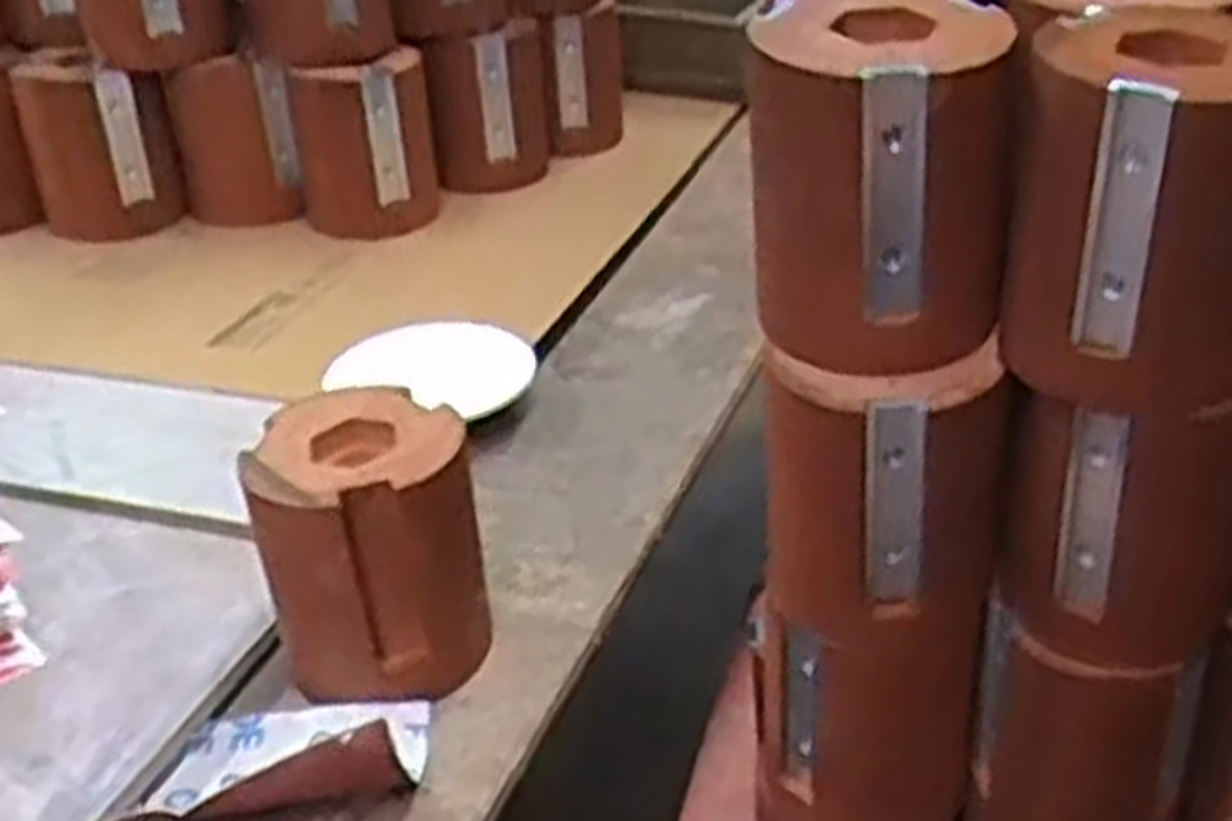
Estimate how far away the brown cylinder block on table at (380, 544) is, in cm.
54.4
